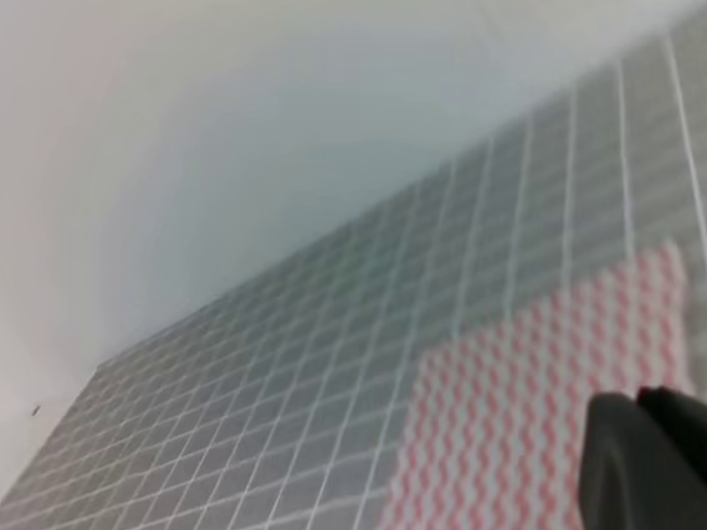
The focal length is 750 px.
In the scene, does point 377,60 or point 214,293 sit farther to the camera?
point 214,293

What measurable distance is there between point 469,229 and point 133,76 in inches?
16.84

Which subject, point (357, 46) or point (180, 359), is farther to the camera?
point (180, 359)

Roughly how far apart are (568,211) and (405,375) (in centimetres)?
20.3

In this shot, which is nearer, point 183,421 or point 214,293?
point 183,421

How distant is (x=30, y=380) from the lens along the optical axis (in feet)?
4.181

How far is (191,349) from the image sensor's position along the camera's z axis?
103.8cm

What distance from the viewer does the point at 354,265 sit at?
35.25 inches

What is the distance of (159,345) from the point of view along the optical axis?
115.0cm

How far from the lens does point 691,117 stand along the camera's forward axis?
2.142 ft

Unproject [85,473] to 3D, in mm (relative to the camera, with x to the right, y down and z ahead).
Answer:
(-325, 253, 909)

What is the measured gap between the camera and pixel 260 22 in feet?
2.677

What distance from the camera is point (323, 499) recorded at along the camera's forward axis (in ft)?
1.794

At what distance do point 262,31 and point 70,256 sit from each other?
466 millimetres

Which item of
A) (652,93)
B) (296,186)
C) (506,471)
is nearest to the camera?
(506,471)

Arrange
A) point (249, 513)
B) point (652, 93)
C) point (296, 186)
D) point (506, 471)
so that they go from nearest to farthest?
point (506, 471) < point (249, 513) < point (652, 93) < point (296, 186)

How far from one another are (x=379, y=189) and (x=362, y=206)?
32 mm

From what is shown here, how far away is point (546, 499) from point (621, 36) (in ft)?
1.651

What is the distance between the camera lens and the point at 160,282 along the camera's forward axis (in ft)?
3.523

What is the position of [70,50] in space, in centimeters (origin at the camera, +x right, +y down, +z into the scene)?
(-32.3, -24.4, 87.7)

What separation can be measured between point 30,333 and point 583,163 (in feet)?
2.946

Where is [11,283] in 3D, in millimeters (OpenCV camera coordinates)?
(-513, 28, 1139)

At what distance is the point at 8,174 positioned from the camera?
1.011 m
